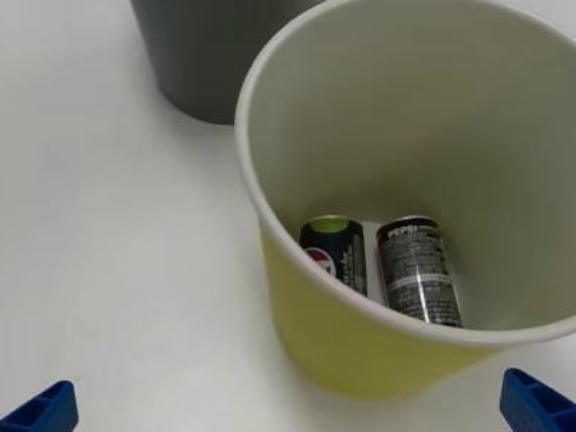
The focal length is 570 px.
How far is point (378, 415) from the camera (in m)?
0.42
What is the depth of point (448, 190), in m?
0.43
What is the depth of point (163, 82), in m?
0.53
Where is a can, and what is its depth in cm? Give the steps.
Position in the image: (414, 264)
Edges: (384, 282), (449, 268)
Apparent span = √((449 − 384)² + (282 − 268)²) = 66 px
Actual span ≈ 4.9 cm
Depth = focal length × actual span / apparent span = 570 × 4.9 / 66 = 42.3 cm
